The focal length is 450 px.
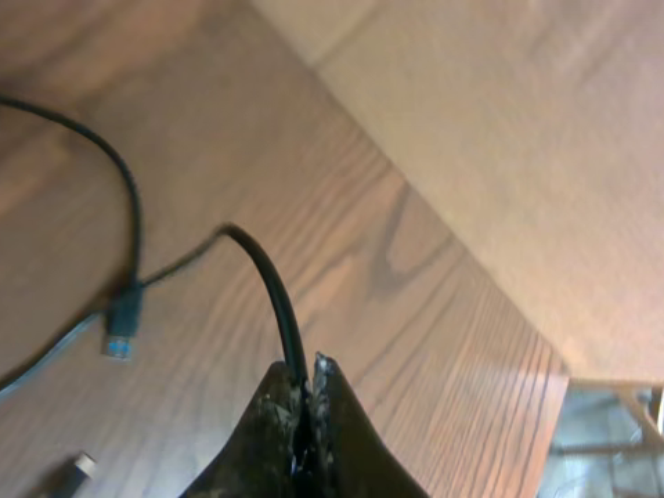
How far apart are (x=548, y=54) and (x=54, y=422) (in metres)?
0.33

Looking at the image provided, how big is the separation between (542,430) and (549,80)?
1.020ft

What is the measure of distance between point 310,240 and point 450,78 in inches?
5.53

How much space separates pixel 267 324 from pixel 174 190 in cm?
10.3

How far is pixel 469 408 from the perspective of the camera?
37.6 centimetres

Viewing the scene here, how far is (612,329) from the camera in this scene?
0.40 metres

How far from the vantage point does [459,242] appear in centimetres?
40.5

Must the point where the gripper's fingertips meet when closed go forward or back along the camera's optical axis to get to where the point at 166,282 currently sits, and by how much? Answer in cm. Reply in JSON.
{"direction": "forward", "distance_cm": 16.1}

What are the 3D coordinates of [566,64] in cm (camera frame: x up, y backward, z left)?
(10.3, -25.9, -12.9)

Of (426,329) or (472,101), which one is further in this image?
(426,329)

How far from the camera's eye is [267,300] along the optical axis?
0.29 metres

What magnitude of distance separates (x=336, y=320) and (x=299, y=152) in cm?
12.3

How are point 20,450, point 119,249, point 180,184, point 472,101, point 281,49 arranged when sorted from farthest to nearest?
point 281,49 → point 472,101 → point 180,184 → point 119,249 → point 20,450

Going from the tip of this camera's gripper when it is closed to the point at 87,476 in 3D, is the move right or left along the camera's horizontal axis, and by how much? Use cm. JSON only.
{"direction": "left", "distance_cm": 11.5}

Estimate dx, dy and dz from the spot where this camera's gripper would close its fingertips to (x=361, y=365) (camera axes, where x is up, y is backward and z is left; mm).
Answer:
(-49, -229, -29)

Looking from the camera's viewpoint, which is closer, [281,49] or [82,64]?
[82,64]

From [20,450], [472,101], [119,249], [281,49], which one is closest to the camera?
[20,450]

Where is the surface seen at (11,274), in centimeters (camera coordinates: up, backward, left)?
(-1.3, -21.2, 16.2)

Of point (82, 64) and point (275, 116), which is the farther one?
point (275, 116)

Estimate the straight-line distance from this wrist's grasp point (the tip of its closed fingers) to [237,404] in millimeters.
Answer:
189

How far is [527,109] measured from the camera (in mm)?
290

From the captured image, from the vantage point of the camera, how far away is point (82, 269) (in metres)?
0.23

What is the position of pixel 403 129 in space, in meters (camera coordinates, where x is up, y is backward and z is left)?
(0.091, -0.346, -0.053)

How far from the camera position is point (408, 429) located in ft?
1.11

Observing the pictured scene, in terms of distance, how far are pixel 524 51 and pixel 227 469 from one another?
279mm

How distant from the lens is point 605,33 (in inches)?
9.43

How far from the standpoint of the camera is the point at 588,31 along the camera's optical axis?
24.2 cm
